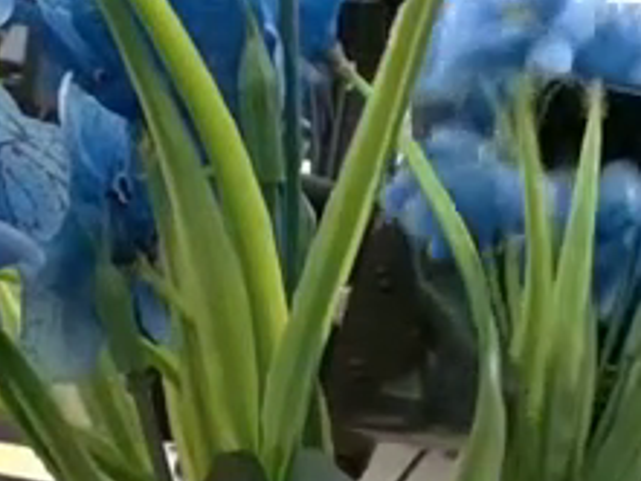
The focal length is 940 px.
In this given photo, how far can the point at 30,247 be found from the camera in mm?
111

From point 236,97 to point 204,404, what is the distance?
3.9 cm

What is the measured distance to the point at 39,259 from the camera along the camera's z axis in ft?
0.37

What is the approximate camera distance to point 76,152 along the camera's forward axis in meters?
0.12

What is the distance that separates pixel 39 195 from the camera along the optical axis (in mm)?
113

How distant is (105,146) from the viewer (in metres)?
0.12

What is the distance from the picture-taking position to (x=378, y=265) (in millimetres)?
245

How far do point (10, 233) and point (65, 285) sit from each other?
11mm

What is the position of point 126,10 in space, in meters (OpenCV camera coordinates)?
(-0.023, -0.027, 0.112)

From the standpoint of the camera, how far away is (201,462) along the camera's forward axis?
11.6 cm

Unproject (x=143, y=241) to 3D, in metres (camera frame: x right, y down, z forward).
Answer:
(-0.023, 0.000, 0.123)

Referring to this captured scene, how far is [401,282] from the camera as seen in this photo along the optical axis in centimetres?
24.2

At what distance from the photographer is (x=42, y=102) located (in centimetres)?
11.9

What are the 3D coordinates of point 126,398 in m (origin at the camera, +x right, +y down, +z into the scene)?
(-0.026, 0.021, 0.121)
